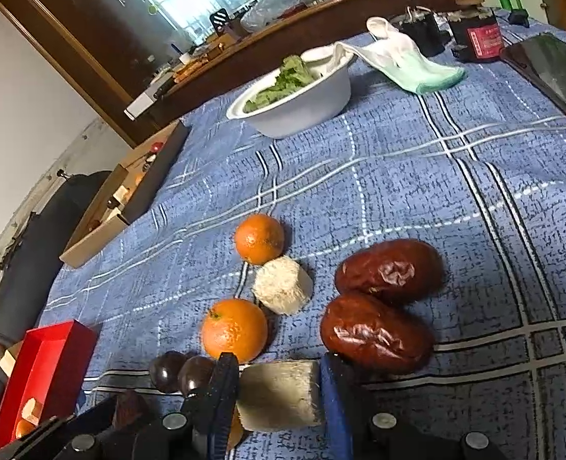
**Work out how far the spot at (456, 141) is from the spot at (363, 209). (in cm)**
~8.7cm

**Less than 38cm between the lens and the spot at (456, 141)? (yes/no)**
Yes

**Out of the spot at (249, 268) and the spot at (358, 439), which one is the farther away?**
The spot at (249, 268)

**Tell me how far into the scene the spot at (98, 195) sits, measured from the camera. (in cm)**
~57.7cm

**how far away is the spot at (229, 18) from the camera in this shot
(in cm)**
~74.0cm

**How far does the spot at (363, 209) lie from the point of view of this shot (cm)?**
~19.2cm

